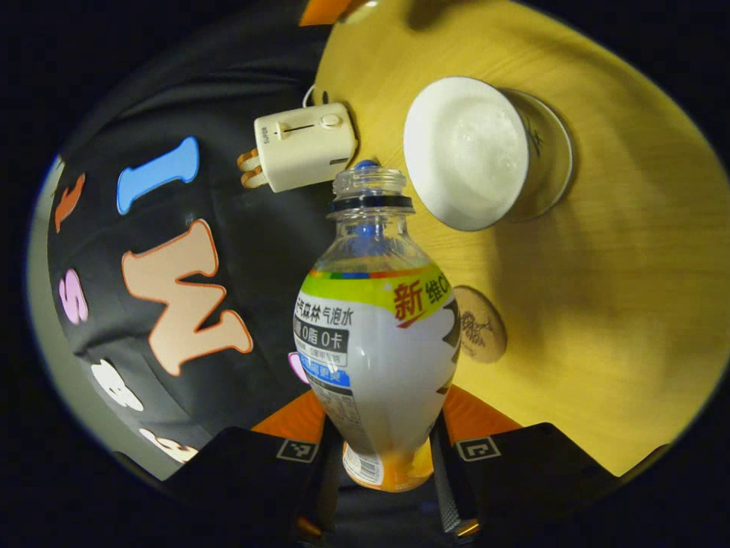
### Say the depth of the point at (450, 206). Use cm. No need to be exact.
It's about 15 centimetres away.

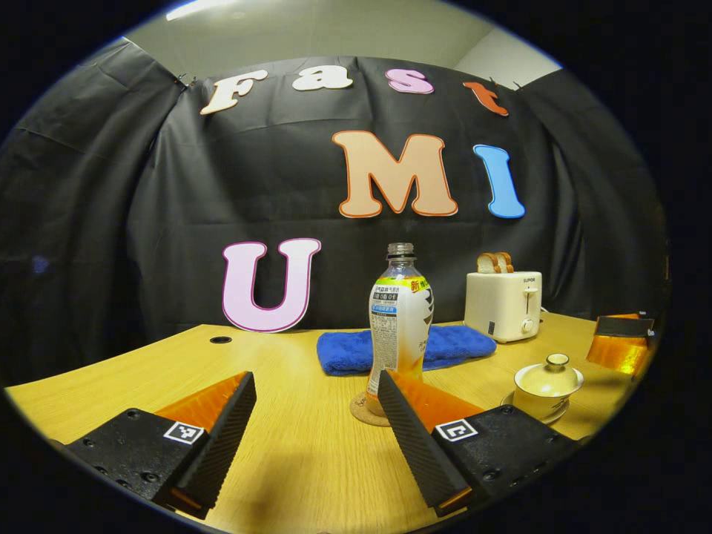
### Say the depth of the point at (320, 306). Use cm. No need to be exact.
It's about 81 centimetres away.

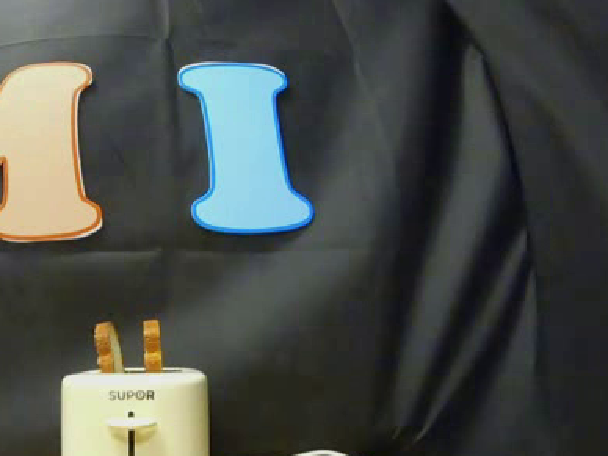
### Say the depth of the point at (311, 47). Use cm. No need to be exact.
It's about 85 centimetres away.

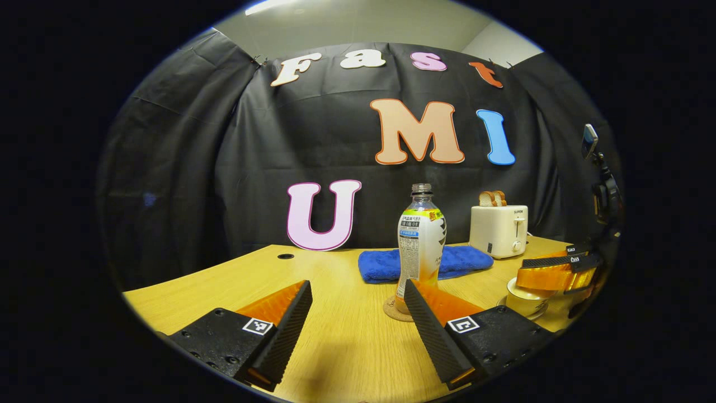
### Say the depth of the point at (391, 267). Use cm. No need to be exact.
It's about 40 centimetres away.

